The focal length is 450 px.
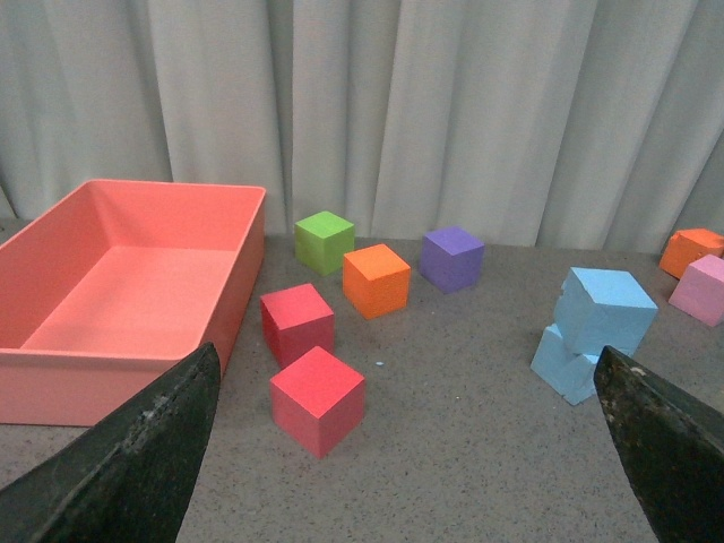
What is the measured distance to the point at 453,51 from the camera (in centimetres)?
57.3

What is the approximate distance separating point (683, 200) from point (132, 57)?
0.818 metres

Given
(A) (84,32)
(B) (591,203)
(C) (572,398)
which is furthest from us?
(B) (591,203)

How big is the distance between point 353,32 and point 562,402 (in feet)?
1.666

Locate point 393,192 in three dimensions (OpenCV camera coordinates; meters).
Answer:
(0.048, -0.128, 0.681)

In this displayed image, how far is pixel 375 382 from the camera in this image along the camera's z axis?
0.469 meters

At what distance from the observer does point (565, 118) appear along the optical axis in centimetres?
61.8

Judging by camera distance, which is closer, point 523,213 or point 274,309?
point 274,309

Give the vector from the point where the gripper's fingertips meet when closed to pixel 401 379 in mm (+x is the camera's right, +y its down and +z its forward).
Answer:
(32, 88, 374)

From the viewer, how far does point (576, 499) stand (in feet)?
1.225

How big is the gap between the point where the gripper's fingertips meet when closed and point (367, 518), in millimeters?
301

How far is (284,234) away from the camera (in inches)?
28.61

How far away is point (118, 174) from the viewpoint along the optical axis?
0.667m

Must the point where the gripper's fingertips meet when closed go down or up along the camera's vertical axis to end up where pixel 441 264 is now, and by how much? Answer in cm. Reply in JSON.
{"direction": "up", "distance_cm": 3.7}

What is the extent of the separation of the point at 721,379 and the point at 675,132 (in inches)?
14.01

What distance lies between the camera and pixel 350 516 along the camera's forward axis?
0.351 metres

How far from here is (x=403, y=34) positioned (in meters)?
0.554

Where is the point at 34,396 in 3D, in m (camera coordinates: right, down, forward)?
(-0.272, 0.099, 0.372)

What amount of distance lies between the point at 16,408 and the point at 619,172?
767mm

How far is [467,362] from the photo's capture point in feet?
1.648

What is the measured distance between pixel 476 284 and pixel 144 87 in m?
0.537

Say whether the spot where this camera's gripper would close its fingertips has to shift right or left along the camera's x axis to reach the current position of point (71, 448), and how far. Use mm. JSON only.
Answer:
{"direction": "left", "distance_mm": 54}

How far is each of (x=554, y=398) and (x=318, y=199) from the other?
1.397 feet

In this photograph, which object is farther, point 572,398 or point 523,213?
point 523,213

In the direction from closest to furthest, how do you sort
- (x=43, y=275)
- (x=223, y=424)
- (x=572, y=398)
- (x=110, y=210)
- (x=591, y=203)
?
(x=223, y=424), (x=572, y=398), (x=43, y=275), (x=110, y=210), (x=591, y=203)

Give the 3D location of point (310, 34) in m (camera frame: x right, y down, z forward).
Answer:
(-0.062, -0.297, 0.546)
